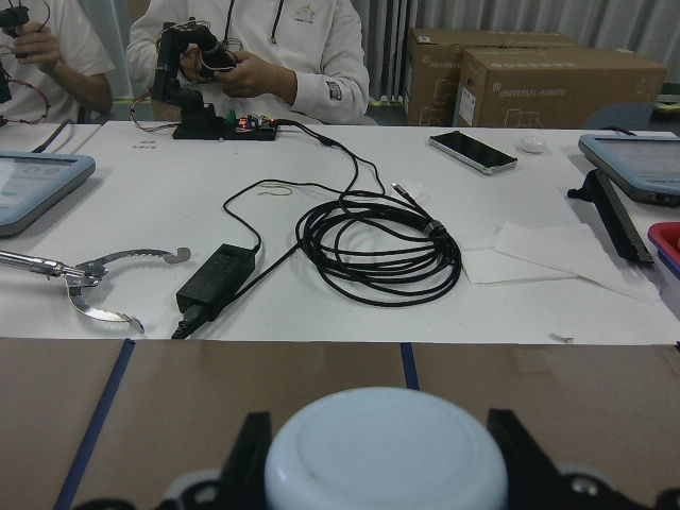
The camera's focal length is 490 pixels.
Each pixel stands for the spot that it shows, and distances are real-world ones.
The spot at pixel x=474, y=386 lies at a distance from the spot at pixel x=610, y=311 of about 28.3cm.
Of the spot at pixel x=98, y=43 and the spot at pixel x=286, y=164, the camera is closer to the spot at pixel x=286, y=164.
The additional distance from the camera to the spot at pixel x=109, y=154, beyond the spot at pixel x=474, y=386, is 50.3cm.
The vector from the spot at pixel x=109, y=154 to the spot at pixel x=309, y=236 has a length of 46.4cm.
